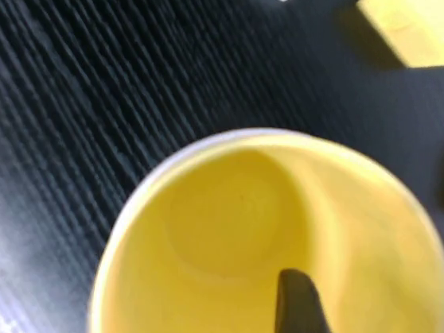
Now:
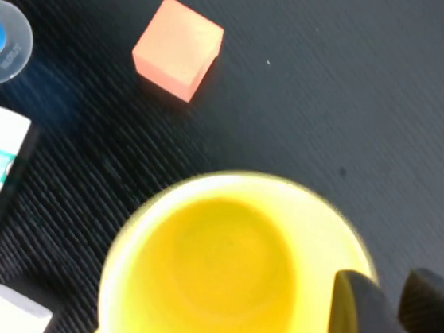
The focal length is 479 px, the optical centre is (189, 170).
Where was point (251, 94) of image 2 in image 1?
out of view
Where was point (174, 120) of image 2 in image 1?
out of view
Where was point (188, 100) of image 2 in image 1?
out of view
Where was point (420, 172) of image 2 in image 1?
out of view
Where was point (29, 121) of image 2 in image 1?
out of view
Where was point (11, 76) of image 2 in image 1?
out of view
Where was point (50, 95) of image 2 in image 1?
out of view
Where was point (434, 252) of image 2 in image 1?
out of view
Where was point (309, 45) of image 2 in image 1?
out of view
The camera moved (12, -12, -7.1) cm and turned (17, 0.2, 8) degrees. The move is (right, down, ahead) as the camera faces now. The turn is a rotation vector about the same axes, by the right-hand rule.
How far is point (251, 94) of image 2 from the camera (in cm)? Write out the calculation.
Same point in image 1: out of view, so can't triangulate
Depth by eye ≈ 27.9 cm
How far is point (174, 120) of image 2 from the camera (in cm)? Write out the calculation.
Same point in image 1: out of view, so can't triangulate
Depth by eye ≈ 27.7 cm
